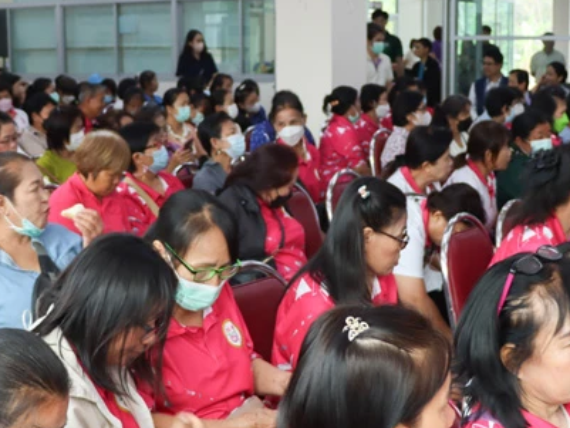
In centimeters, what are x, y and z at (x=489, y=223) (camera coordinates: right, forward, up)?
(98, 548, -5)

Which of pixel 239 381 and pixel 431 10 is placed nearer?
pixel 239 381

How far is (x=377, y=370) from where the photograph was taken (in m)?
1.55

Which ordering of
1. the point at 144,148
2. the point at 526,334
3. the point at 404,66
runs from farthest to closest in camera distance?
the point at 404,66 > the point at 144,148 > the point at 526,334

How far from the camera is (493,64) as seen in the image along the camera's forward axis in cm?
1063

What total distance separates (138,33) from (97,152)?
9.87 m

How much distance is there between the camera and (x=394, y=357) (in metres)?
1.55

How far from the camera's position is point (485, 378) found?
2.05 meters

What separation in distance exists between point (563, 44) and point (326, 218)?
6.34m

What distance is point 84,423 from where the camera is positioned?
226cm

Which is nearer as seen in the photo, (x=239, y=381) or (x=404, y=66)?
(x=239, y=381)

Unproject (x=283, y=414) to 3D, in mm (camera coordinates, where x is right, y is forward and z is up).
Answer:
(-2, 1610, -286)

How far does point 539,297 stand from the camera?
203 centimetres

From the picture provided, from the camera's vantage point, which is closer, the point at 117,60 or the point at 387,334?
the point at 387,334

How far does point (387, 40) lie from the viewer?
11464 mm

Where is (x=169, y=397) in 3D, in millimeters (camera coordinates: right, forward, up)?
(-281, 2767, -449)

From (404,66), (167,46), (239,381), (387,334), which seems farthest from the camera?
(167,46)

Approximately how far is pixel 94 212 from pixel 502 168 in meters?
2.49

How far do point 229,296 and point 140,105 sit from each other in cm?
513

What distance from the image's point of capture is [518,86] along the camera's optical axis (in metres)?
9.36

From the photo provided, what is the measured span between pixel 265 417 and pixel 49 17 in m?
13.0

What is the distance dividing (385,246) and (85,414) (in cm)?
122

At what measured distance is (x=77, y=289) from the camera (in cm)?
232
